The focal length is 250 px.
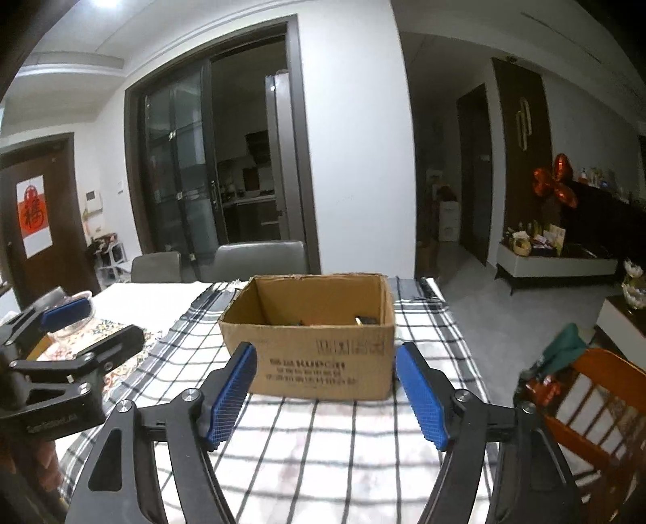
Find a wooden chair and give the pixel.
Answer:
[597,403]

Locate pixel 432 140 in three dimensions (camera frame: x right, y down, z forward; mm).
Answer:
(1507, -1967, 2940)

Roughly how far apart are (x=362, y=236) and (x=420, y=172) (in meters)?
2.469

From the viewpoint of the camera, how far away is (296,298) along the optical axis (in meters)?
0.439

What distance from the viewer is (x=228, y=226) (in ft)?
11.201

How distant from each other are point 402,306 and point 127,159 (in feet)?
7.403

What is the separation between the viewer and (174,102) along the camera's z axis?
1270 millimetres

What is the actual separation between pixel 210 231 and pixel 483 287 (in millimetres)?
2390

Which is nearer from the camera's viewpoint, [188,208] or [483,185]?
[188,208]

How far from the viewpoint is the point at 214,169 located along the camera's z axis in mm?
1468

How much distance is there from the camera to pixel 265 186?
11.869ft

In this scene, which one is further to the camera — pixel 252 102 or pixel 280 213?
pixel 252 102

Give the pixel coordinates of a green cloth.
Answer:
[565, 346]

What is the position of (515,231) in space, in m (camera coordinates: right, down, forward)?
(1.871, -0.462, 1.914)

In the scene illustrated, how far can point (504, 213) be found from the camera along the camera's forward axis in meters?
1.902

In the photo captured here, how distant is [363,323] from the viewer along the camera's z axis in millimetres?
440

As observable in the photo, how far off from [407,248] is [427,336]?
1.069 metres

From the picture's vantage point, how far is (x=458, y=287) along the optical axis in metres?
2.053

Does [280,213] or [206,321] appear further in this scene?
[280,213]
